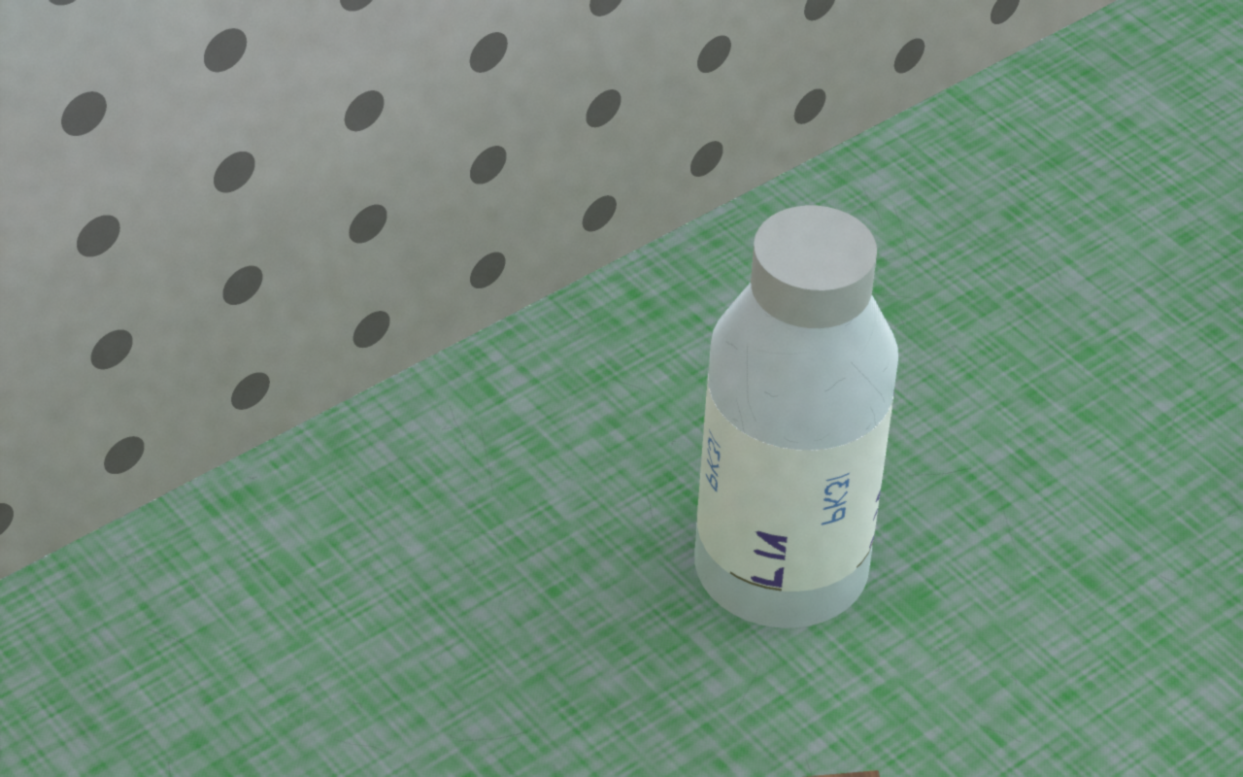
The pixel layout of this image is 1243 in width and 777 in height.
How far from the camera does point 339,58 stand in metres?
1.04

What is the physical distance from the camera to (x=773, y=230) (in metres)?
0.77

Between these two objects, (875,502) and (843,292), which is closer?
(843,292)

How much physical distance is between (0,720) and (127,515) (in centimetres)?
7.5

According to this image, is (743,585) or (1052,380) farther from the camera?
(1052,380)

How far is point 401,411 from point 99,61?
6.63 inches

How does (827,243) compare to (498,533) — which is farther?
(498,533)

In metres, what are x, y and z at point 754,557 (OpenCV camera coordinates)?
(0.034, 0.044, 0.818)

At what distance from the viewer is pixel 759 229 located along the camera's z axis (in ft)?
2.53

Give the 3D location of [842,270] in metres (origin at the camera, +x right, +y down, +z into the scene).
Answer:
(0.053, -0.029, 0.762)

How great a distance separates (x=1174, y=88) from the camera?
0.99 metres

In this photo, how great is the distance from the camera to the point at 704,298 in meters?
0.92

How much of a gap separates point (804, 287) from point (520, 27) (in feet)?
1.17

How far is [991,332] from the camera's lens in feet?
3.00

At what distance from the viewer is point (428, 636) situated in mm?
829

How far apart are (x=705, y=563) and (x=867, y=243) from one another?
0.11m

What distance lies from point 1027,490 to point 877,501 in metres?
0.07

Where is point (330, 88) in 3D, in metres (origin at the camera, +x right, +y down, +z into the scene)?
(-0.096, -0.099, 1.045)

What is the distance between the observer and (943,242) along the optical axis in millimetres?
941

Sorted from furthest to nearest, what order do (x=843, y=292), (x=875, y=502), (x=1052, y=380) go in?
(x=1052, y=380)
(x=875, y=502)
(x=843, y=292)

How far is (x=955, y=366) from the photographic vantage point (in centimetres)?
90.5

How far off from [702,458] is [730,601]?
4.2 centimetres

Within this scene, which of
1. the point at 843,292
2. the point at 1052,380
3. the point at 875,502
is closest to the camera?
the point at 843,292
